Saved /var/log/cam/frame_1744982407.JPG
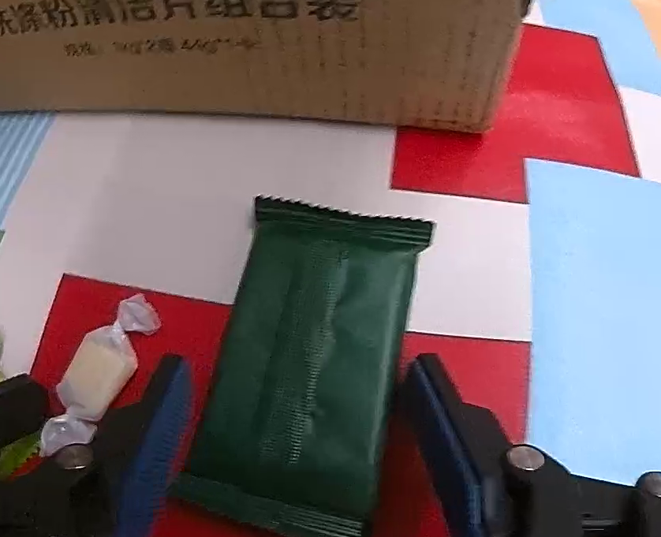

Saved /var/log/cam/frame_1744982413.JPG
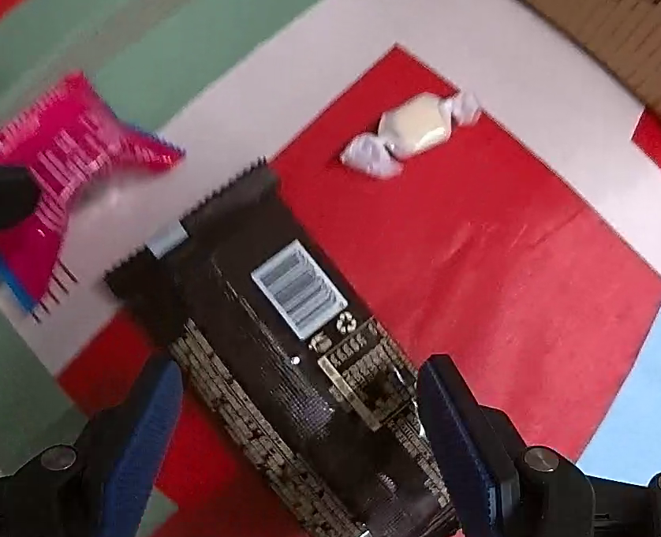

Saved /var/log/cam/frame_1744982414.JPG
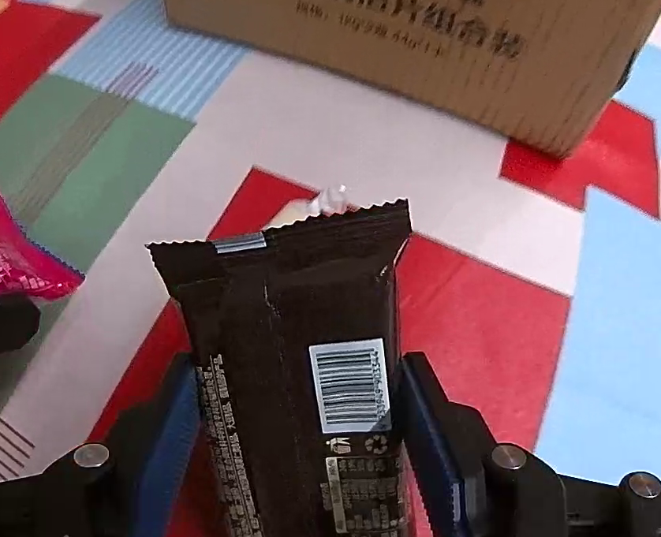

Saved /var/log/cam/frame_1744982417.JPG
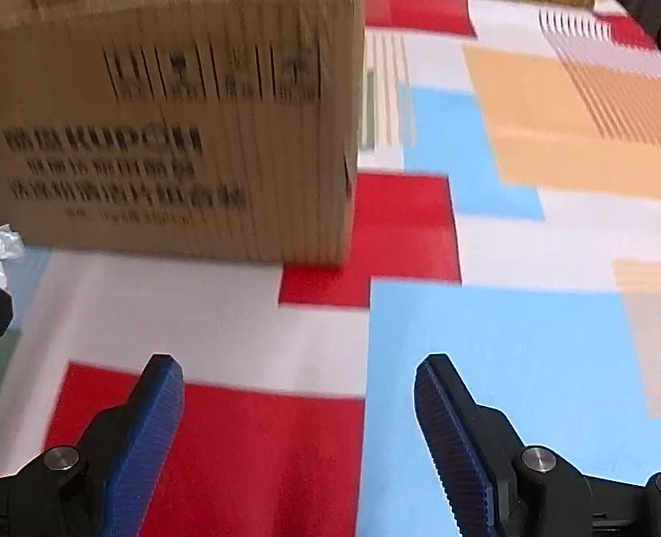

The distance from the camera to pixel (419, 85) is 362 millimeters.
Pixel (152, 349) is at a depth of 227 millimeters.
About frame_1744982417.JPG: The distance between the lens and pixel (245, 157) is 192 millimeters.
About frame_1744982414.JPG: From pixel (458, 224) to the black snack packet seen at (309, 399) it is 124 millimeters.
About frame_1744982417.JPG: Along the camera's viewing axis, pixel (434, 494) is 189 millimeters out.
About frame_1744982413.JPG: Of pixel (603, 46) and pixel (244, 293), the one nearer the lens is pixel (244, 293).
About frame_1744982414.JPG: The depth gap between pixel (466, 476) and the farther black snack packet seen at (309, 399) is 28 millimeters.
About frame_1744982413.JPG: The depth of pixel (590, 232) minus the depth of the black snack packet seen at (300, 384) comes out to 39 millimeters.
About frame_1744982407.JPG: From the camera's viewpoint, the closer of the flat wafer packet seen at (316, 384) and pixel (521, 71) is the flat wafer packet seen at (316, 384).
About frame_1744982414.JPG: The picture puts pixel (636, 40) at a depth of 145 millimeters.
